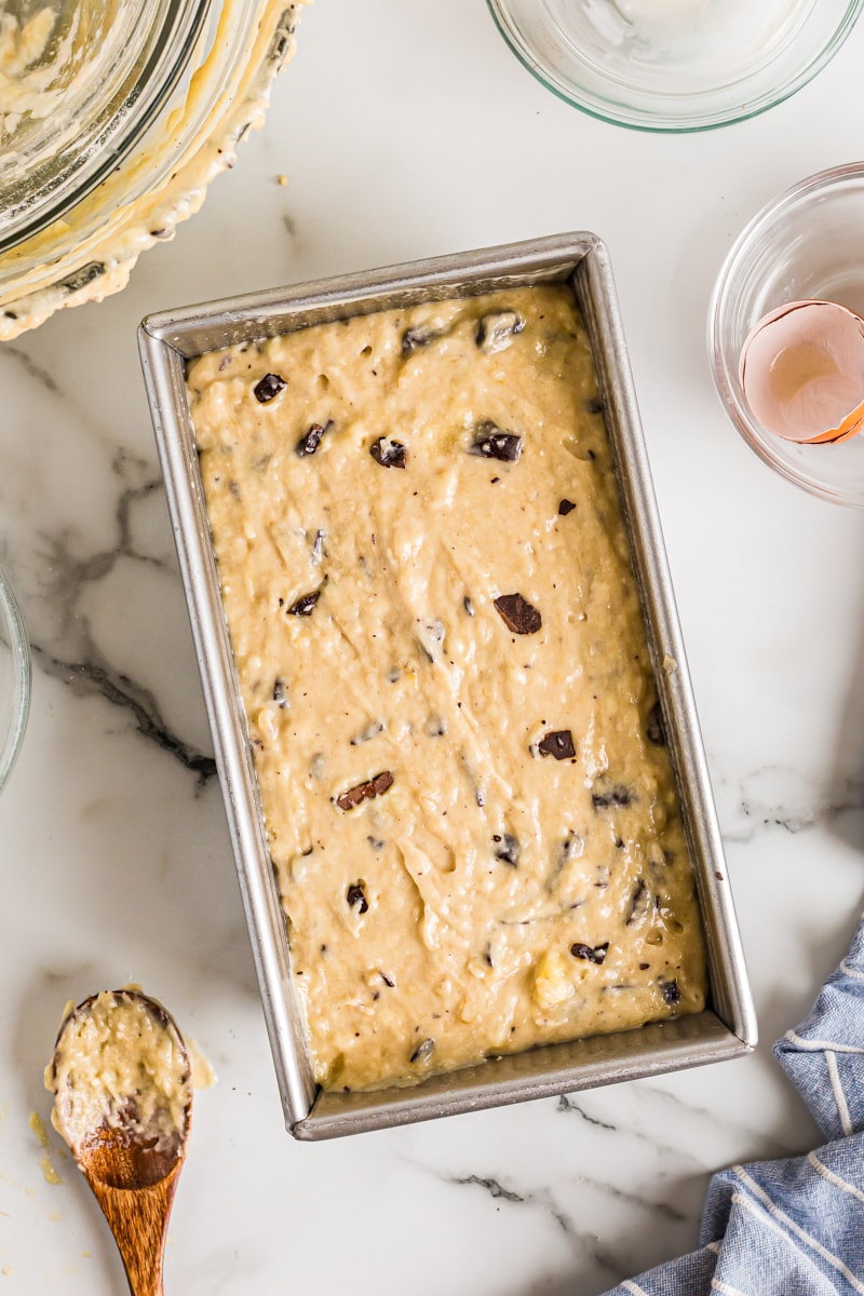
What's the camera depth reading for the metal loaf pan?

Maybe 51.4 cm.

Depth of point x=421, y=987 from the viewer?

It's about 52.9 cm away.

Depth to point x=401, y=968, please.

About 52.9 cm from the camera.

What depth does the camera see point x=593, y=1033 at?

About 52.9 cm.

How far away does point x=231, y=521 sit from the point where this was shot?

The camera is 52.5 cm from point x=231, y=521.

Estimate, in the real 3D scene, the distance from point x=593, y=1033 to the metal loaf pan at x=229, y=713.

That's roughly 14.3 cm.

